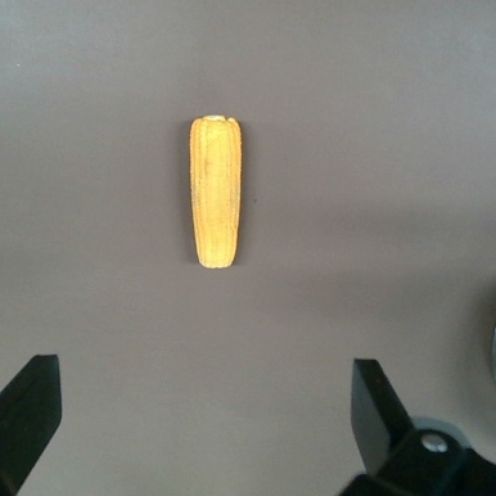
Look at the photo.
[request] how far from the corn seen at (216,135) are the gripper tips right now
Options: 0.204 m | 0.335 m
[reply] 0.335 m
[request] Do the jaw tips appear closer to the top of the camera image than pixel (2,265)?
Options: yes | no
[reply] no
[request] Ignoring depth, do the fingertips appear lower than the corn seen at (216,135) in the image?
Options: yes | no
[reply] yes
